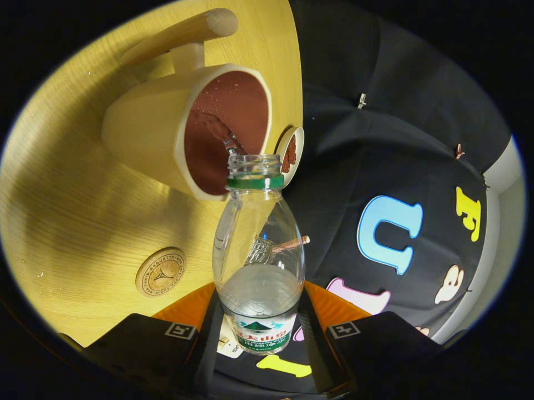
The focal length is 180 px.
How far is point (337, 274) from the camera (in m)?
0.569
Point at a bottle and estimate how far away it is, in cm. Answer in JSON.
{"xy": [258, 251], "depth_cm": 8.9}
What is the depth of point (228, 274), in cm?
9.3
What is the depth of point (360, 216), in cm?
62.8
